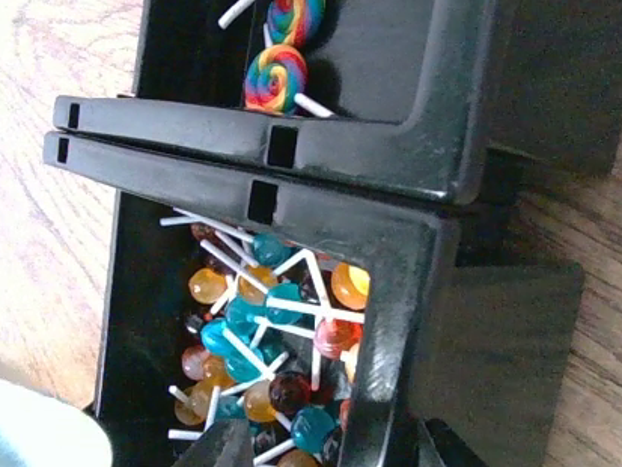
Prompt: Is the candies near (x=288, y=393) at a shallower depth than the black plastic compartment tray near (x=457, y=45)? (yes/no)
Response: No.

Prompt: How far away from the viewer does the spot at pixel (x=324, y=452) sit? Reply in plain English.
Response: The range from the camera to the spot at pixel (x=324, y=452) is 17.3 cm.

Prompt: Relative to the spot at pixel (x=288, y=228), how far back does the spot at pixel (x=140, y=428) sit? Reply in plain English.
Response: Behind the spot at pixel (x=288, y=228), at a greater camera distance, sits the spot at pixel (x=140, y=428), by 12.6 cm.

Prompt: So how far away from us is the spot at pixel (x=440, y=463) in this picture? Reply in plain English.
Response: The distance from the camera to the spot at pixel (x=440, y=463) is 7.4 cm.

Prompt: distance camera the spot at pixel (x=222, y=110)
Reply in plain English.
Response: Relative to the camera, the spot at pixel (x=222, y=110) sits at a depth of 11.4 cm.

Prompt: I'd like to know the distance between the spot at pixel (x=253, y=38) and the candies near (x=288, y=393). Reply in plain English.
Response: The estimated distance from the candies near (x=288, y=393) to the spot at pixel (x=253, y=38) is 13.1 cm.

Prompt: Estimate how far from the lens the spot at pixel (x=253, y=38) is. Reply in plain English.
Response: Measured from the camera, the spot at pixel (x=253, y=38) is 22.3 cm away.

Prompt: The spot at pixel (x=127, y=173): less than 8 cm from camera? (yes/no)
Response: No.

